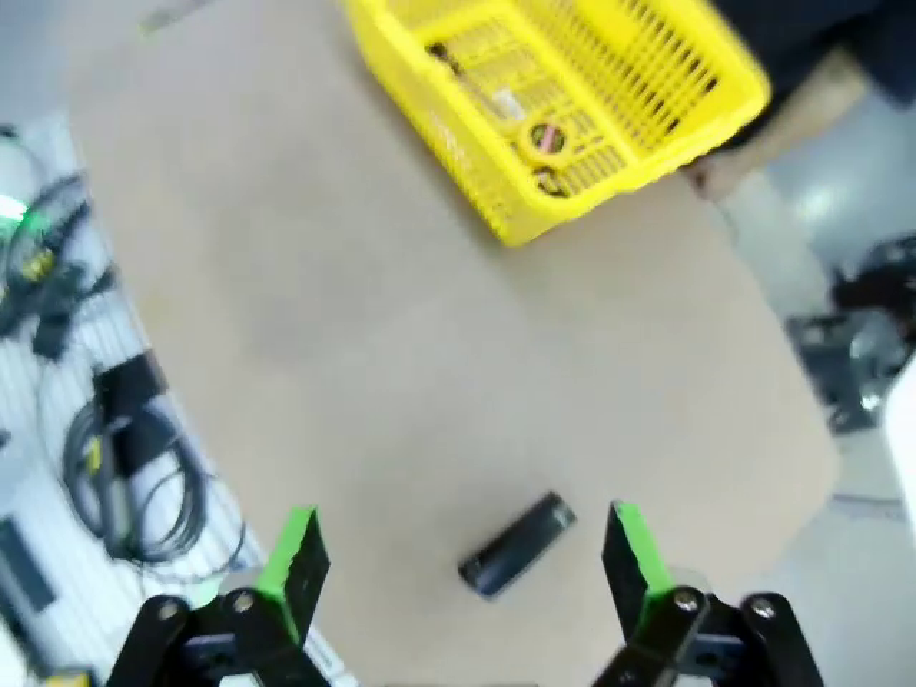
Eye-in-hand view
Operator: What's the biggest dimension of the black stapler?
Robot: Approximately 0.114m
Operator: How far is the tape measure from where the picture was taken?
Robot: Approximately 0.499m
